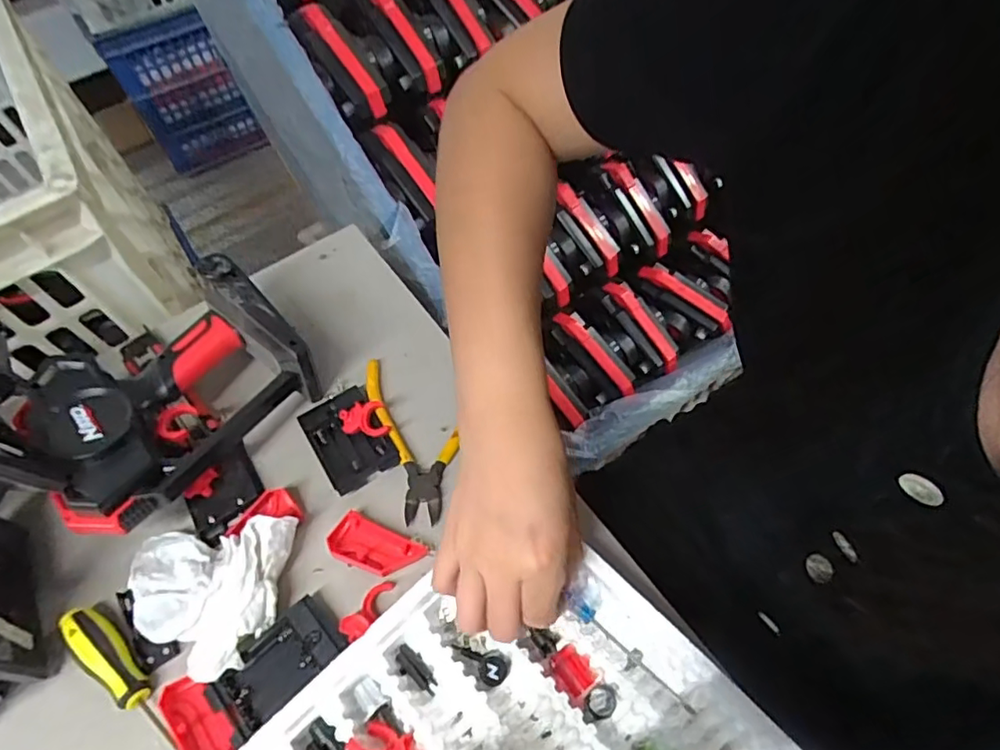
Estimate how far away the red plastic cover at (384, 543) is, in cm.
40.6
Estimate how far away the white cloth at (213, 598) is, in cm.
38.1
